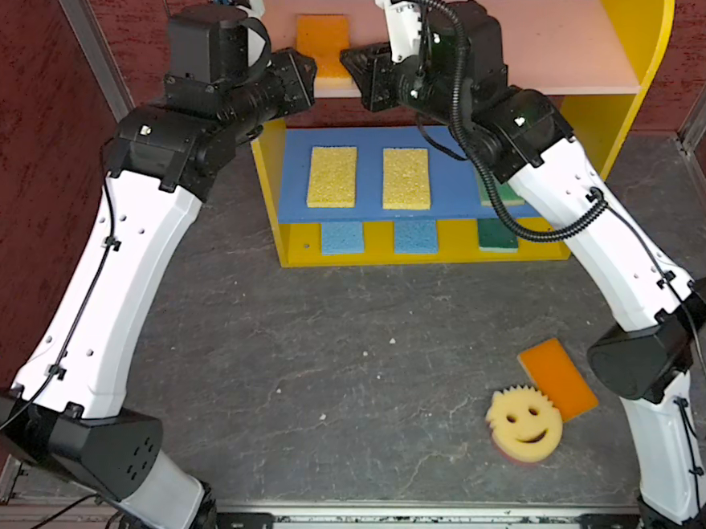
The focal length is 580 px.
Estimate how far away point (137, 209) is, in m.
0.451
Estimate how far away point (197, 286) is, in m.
0.999
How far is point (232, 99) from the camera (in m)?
0.541
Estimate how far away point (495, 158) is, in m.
0.543
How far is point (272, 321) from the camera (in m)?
0.964
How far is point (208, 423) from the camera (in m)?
0.852
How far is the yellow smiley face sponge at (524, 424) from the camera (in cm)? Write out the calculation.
Actual size ≈ 9.7 cm
Edges: (499, 448), (548, 400)
Apparent size = √((548 - 499)² + (448 - 400)²) = 69 px
Depth = focal length · actual size / apparent size = 580 · 9.7 / 69 = 81.5 cm
